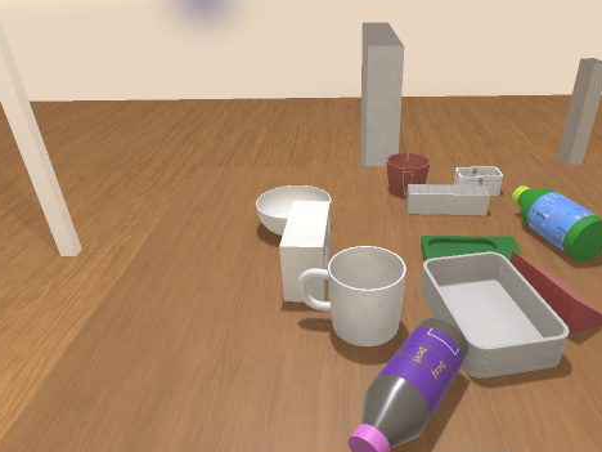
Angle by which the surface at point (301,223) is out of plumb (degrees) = 90
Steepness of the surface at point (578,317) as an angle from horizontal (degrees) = 90
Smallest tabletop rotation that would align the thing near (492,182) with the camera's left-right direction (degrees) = 5
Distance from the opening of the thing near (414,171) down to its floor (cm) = 5
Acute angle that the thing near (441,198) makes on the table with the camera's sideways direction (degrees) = 8
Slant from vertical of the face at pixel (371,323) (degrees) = 3
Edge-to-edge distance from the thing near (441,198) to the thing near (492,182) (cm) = 3
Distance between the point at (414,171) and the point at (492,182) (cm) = 13
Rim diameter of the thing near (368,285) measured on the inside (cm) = 8
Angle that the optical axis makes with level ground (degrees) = 29
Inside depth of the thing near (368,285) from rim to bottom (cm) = 7
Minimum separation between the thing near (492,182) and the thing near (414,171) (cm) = 5
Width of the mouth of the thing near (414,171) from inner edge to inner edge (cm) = 7
